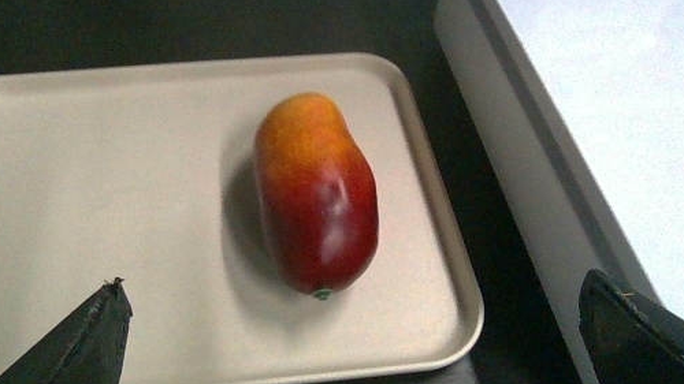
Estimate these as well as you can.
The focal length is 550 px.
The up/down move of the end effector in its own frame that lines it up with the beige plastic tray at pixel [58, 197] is 10 centimetres down.
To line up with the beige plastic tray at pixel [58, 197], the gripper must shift left.
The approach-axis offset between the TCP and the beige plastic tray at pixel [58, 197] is 20 centimetres.
